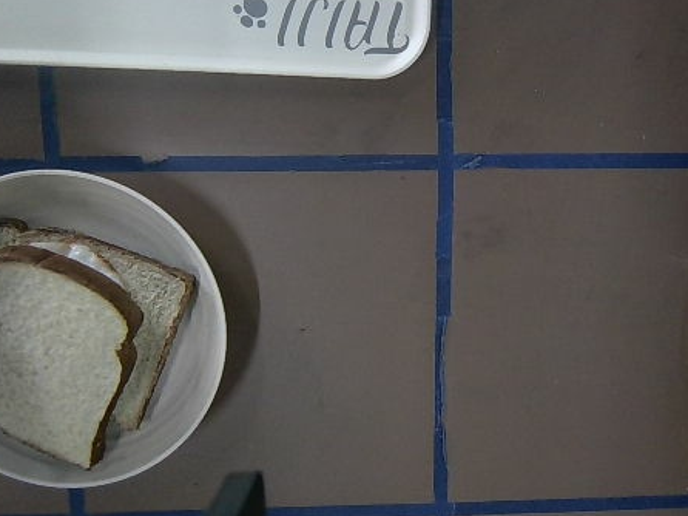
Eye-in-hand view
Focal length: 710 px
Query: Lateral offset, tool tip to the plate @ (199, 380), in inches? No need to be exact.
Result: left by 6 in
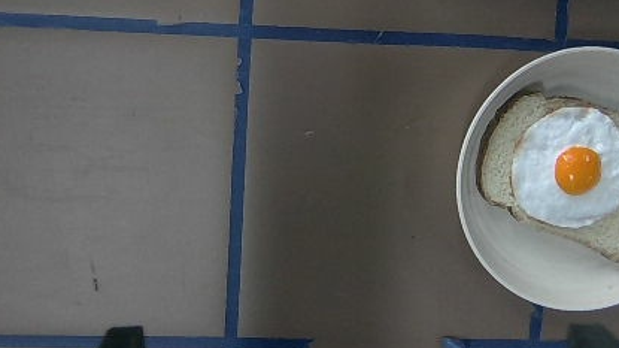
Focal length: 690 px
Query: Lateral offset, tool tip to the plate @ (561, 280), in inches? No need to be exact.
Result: right by 8 in
